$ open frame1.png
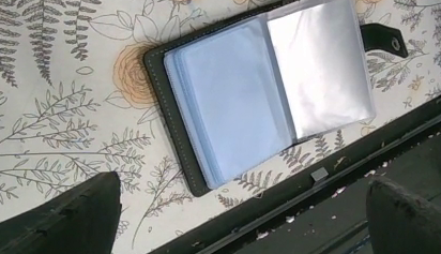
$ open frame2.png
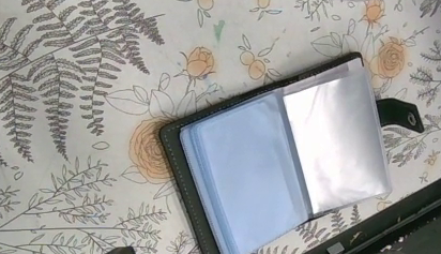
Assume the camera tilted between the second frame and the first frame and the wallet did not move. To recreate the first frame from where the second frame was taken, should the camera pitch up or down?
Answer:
down
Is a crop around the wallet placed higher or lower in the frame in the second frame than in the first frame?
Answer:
lower
